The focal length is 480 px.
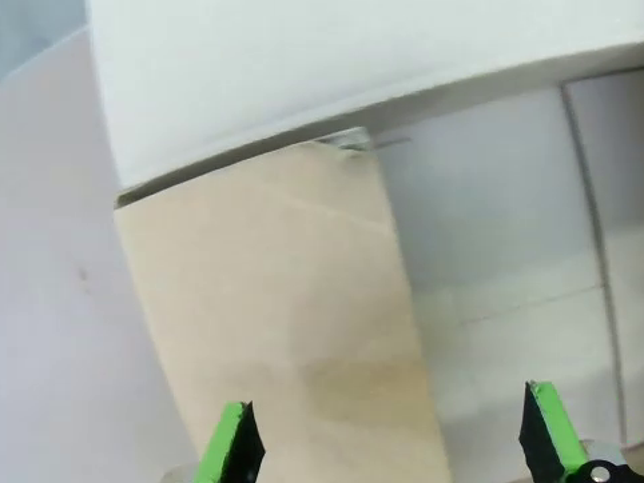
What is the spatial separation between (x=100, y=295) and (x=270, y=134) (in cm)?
21.0

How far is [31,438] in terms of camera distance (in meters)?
0.359

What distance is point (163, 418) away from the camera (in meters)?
0.327

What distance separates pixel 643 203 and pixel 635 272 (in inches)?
1.71

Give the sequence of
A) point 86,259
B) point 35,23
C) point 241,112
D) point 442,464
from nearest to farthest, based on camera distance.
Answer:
point 442,464 → point 241,112 → point 86,259 → point 35,23

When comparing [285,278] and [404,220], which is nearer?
[285,278]

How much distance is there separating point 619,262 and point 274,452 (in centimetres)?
22.6

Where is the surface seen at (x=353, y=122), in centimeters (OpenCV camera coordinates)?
(1.3, -5.0, 19.7)

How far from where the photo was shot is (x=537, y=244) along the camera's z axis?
0.265 metres

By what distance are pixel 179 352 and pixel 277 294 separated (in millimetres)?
64

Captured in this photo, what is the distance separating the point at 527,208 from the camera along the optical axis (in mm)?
263

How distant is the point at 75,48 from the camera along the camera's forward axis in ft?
0.973

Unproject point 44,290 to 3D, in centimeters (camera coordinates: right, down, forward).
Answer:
(-21.3, 3.5, 32.9)

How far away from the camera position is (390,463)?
0.150 m

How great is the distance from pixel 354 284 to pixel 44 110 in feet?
0.955

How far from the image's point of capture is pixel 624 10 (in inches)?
6.03

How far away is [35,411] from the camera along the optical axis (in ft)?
1.154

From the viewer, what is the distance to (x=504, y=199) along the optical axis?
26.5 centimetres

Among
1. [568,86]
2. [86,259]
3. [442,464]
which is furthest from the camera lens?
[86,259]

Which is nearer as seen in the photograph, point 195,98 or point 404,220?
point 195,98

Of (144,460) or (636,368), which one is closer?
(636,368)

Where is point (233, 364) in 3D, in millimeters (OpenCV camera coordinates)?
(-34, 46, 177)

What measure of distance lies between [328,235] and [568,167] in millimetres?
185
